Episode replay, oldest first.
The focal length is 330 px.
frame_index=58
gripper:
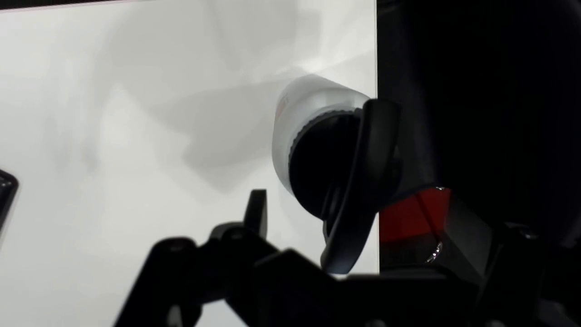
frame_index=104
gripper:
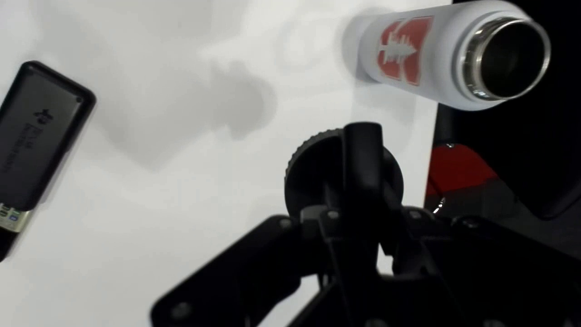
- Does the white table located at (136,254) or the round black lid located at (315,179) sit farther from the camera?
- The white table.
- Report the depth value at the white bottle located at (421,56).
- 11.4 in.
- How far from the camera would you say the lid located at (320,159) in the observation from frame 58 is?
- 7.7 in.
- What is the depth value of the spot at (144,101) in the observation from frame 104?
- 17.7 in.
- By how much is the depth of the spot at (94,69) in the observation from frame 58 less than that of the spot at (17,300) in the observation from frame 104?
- 4.9 in.
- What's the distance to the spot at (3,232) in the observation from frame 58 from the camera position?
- 18.3 in.
